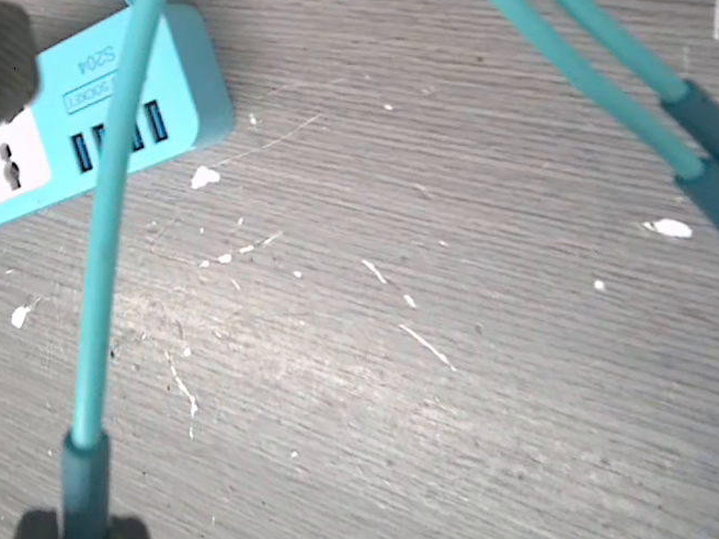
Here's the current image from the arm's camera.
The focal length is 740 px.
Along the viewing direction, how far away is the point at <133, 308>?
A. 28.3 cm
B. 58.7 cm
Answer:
A
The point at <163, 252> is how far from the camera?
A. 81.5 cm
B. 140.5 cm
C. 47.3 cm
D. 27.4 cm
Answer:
D
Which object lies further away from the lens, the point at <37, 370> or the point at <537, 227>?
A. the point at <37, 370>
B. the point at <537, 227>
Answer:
A
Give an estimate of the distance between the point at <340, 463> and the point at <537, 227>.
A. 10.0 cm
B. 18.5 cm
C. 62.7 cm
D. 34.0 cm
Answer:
A
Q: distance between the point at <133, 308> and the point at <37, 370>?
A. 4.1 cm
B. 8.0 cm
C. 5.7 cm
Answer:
C
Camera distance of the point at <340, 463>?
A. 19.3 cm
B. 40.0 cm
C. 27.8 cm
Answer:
C
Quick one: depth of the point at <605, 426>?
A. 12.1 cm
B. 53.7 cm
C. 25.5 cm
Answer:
C
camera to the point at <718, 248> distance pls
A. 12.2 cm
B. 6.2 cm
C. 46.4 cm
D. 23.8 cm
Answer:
D
